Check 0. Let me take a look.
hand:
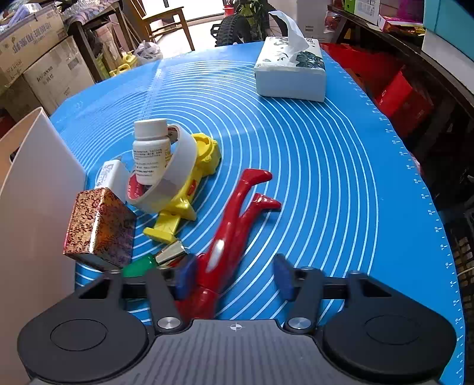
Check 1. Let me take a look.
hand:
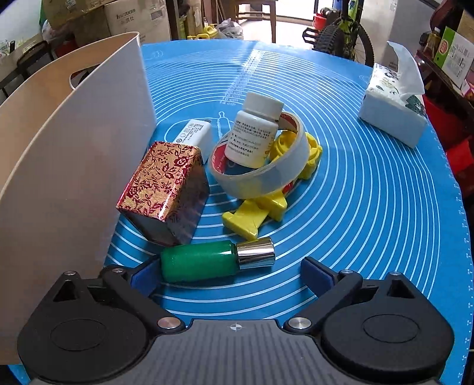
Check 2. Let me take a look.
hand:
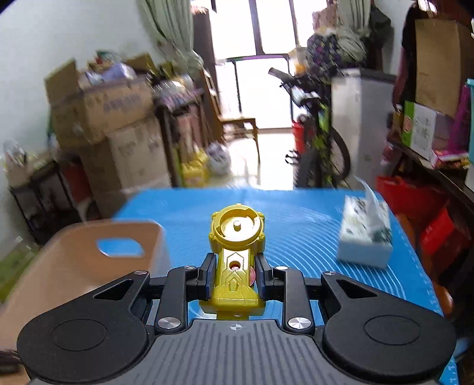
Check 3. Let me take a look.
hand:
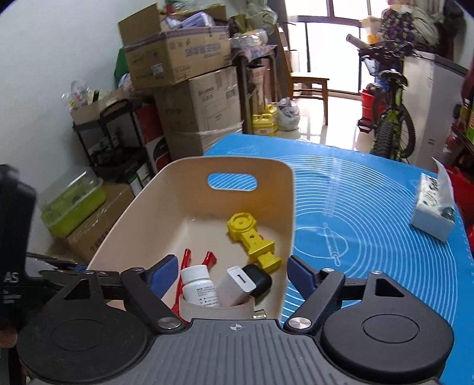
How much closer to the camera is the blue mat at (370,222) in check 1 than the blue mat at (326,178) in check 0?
28 mm

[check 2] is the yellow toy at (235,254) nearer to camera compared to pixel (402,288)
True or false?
true

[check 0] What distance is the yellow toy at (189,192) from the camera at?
184 mm

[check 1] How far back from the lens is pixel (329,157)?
206 mm

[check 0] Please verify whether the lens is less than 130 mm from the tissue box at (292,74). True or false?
false

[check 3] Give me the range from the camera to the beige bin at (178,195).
363 mm

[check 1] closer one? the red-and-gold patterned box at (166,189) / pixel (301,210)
the red-and-gold patterned box at (166,189)

